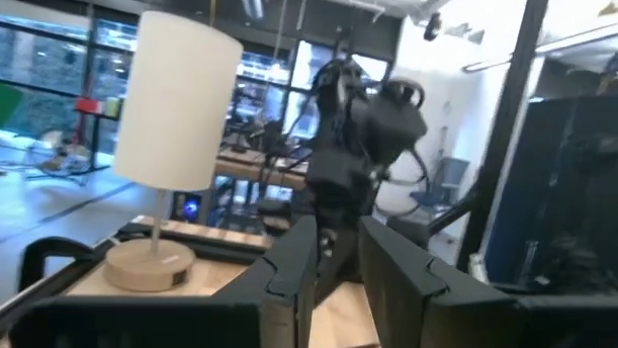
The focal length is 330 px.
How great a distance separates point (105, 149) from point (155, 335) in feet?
14.939

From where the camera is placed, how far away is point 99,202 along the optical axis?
3.161m

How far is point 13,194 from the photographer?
9.540 ft

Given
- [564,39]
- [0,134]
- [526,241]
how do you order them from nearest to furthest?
[526,241]
[564,39]
[0,134]

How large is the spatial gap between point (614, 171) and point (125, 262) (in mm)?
947

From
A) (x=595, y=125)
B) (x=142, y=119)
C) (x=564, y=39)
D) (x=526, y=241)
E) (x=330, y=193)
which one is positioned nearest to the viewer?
(x=330, y=193)

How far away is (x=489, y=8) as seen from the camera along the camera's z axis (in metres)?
4.071

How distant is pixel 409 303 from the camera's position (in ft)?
0.218

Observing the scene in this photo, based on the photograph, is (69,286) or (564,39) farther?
(564,39)

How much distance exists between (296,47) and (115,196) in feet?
8.900

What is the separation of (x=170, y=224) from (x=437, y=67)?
4414 mm

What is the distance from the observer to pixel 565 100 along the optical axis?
92.98 inches

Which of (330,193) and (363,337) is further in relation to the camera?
(363,337)

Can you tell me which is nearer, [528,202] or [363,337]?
[363,337]

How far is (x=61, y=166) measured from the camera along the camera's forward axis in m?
3.471

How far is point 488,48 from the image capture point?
4123mm

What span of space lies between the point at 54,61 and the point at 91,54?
0.411m

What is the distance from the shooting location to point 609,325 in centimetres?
3.6

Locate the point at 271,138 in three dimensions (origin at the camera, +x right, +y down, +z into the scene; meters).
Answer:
(-0.283, -0.271, 2.491)

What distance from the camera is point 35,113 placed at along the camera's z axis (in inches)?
148.92

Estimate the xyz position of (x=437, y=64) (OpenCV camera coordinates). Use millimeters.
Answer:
(1722, -1471, 4380)

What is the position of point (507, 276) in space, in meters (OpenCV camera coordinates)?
(1.502, 0.778, 2.457)

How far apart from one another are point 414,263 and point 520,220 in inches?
114.68
